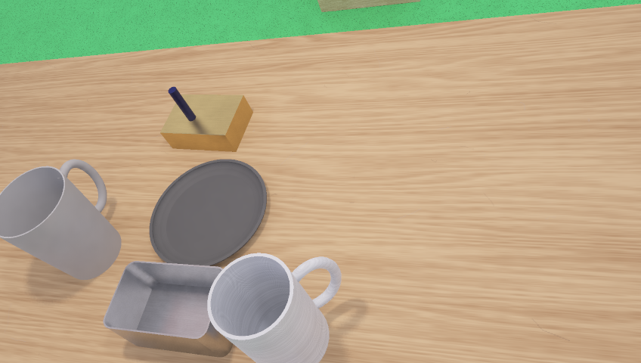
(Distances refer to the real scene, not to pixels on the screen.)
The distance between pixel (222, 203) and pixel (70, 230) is 6 inches.
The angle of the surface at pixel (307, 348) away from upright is 0 deg.
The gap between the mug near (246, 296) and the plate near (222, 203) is 3 inches.
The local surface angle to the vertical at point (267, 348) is 0 deg.
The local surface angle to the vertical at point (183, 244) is 90 deg.
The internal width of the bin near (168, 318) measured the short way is 3 inches.
